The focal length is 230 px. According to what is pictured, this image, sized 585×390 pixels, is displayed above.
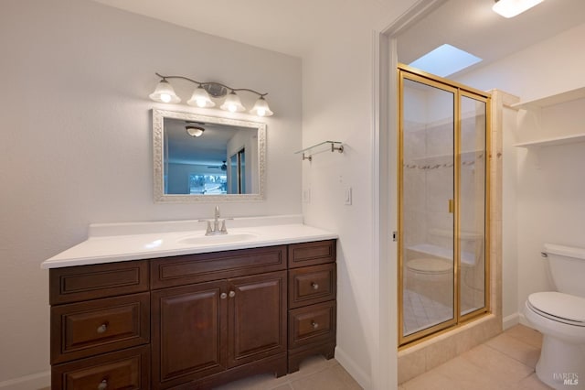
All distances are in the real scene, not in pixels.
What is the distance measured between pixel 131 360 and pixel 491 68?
3.50 m

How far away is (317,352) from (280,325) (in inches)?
14.7

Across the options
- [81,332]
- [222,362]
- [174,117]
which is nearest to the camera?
[81,332]

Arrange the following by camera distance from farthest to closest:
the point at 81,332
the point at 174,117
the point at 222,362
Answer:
1. the point at 174,117
2. the point at 222,362
3. the point at 81,332

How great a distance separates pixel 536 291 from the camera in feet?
6.47

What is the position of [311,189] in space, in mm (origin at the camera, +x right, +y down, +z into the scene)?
(162, -51, 2021)

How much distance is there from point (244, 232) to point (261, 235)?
21 cm

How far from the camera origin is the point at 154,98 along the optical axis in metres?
1.62

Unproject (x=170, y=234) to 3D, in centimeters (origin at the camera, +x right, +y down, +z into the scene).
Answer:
(-85, 28, 162)

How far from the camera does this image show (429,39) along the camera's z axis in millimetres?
1787

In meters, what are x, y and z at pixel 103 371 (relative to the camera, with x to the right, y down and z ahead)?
(-0.89, 0.83, 1.10)

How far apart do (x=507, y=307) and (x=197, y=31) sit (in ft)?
11.2

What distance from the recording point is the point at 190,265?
1.25m

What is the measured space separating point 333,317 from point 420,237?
1.07m

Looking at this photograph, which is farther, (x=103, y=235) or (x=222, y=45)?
(x=222, y=45)

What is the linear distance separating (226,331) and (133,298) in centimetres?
52

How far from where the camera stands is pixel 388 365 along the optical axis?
129 centimetres

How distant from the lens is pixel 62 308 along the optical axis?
1027 millimetres

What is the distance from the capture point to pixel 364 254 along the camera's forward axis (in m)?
1.40

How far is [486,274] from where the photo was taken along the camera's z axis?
198cm

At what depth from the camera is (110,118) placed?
5.14 feet

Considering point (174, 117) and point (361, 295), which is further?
point (174, 117)

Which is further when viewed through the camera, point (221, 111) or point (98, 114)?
point (221, 111)
